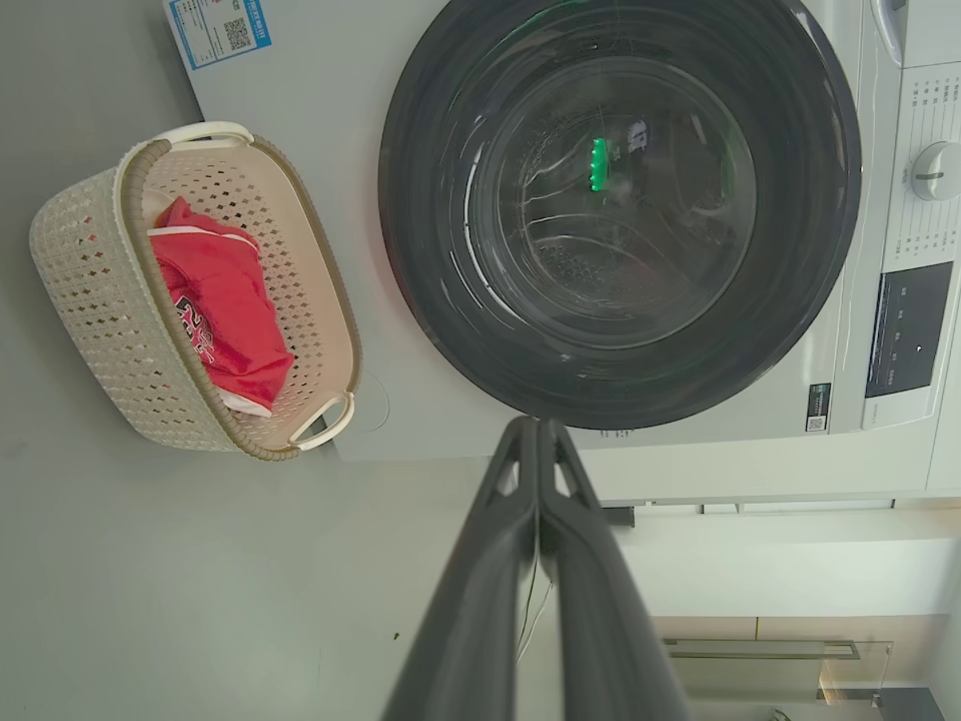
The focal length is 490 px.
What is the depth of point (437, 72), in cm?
40.0
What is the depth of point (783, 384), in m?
0.557
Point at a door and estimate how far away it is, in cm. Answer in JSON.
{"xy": [619, 214], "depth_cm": 50.7}
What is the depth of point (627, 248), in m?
0.518
